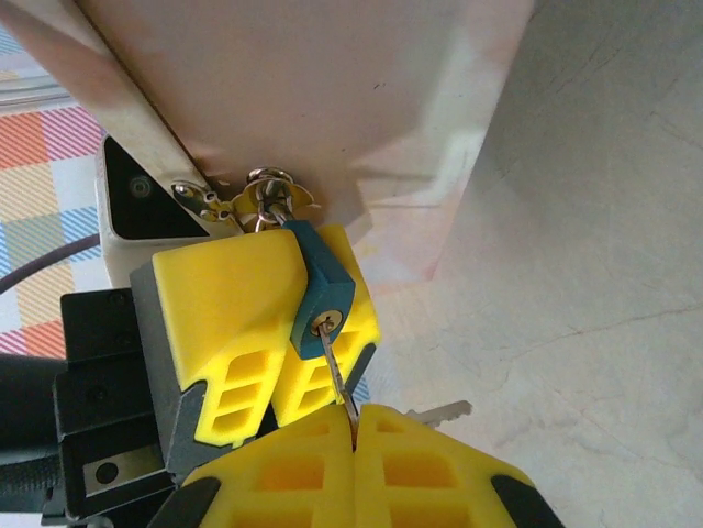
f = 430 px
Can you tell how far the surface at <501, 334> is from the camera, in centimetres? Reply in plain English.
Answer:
Roughly 24.8 centimeters from the viewpoint.
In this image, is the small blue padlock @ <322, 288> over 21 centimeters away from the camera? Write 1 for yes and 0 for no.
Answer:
0
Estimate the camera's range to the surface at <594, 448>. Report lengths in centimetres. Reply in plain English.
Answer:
Roughly 19.1 centimeters.
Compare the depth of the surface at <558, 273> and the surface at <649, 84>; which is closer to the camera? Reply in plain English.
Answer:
The surface at <649, 84>, by the look of it.
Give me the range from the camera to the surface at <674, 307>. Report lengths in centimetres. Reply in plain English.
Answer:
Maybe 13.8 centimeters.
